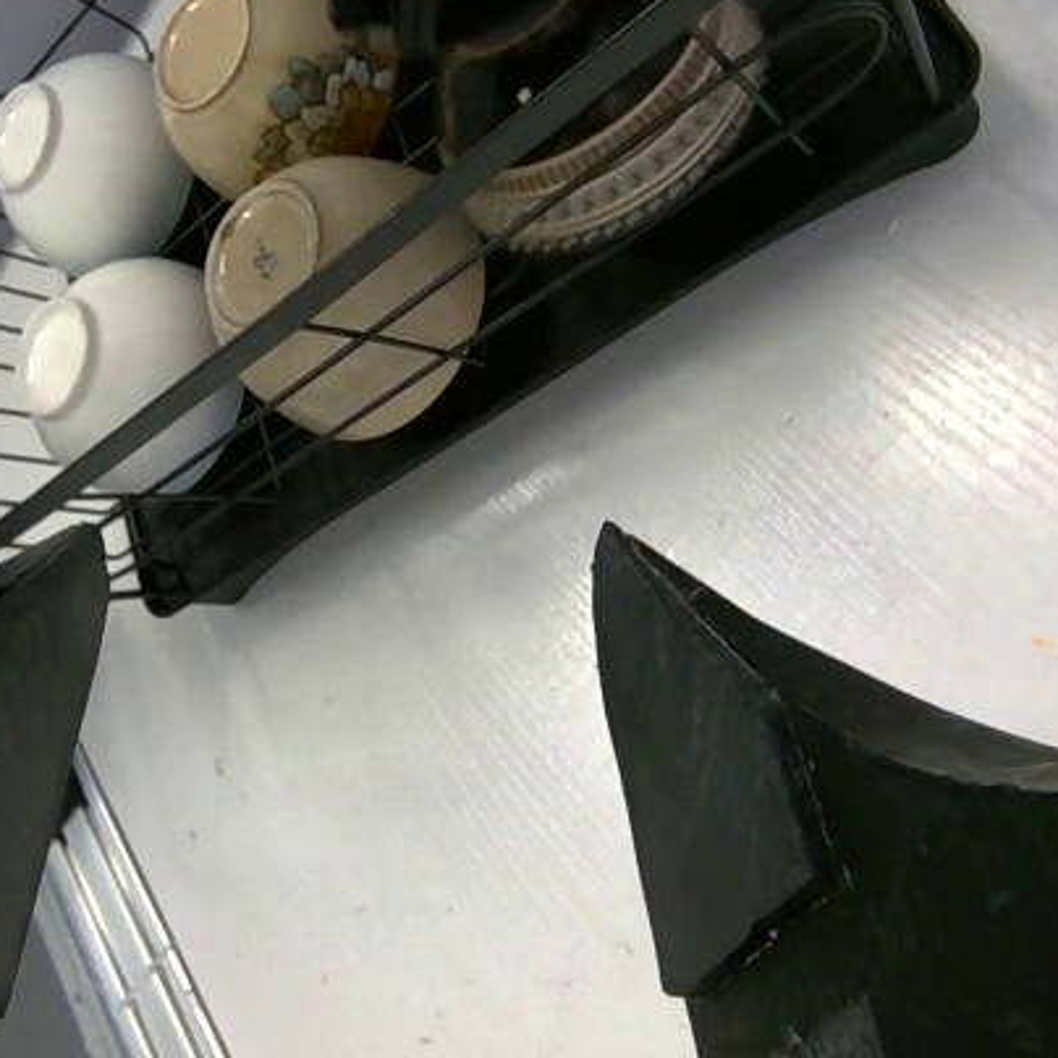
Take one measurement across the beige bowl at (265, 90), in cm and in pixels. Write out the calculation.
Actual size ≈ 8.8 cm
Edge pixels: (161, 106), (352, 41)
Size in the image = √((352 - 161)² + (106 - 41)²) = 202 px
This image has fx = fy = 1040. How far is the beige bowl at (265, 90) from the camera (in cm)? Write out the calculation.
Distance from the camera = focal length × actual size / size in the image = 1040 × 8.8 / 202 = 45.3 cm
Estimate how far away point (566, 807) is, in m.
0.41
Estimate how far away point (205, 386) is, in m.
0.31
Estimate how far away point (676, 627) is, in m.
0.10
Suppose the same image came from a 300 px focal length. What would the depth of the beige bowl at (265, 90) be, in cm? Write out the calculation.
Distance from the camera = focal length × actual size / size in the image = 300 × 8.8 / 202 = 13.1 cm
